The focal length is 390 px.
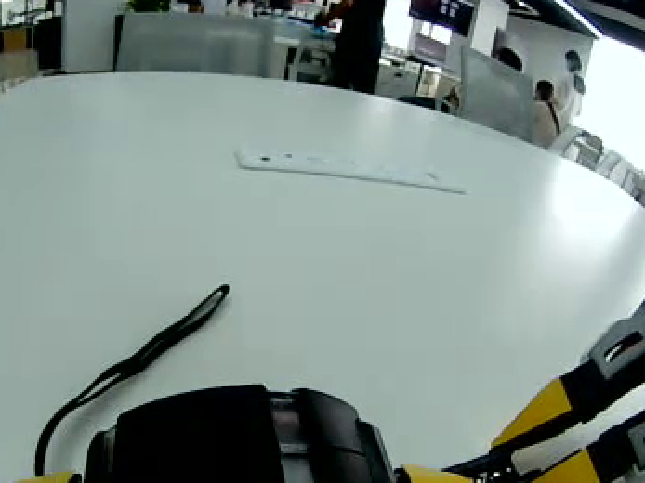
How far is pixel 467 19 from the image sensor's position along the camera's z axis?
4.372 metres

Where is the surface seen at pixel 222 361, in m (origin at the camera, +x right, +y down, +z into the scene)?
(-0.050, 0.060, 0.187)

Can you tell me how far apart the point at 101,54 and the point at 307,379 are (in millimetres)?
5259

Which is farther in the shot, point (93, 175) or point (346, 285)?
point (93, 175)

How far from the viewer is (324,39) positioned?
11.474ft

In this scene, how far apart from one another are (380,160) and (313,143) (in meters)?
0.090

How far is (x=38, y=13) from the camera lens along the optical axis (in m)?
3.769

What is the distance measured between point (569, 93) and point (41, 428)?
5926mm

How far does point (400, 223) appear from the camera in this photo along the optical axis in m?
0.366

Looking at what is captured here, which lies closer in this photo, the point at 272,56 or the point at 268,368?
the point at 268,368

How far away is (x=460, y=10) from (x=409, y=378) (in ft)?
17.863

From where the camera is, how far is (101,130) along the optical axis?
41.7 cm

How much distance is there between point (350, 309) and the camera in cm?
24.6

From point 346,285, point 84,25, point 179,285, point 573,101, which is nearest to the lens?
point 179,285

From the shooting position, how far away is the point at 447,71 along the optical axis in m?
4.104

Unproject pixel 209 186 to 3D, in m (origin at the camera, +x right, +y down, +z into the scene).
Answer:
(-0.101, -0.051, 0.342)

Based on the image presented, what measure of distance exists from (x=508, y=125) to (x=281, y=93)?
42.59 inches

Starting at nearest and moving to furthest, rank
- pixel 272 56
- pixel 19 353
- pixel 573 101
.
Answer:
pixel 19 353
pixel 272 56
pixel 573 101

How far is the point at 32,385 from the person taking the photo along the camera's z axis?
139 millimetres

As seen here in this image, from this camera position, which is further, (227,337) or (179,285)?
(179,285)

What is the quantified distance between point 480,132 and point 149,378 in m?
1.030

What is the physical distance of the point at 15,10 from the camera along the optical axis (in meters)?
3.591

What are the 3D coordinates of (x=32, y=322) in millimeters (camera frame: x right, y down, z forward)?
(-157, 41, 169)
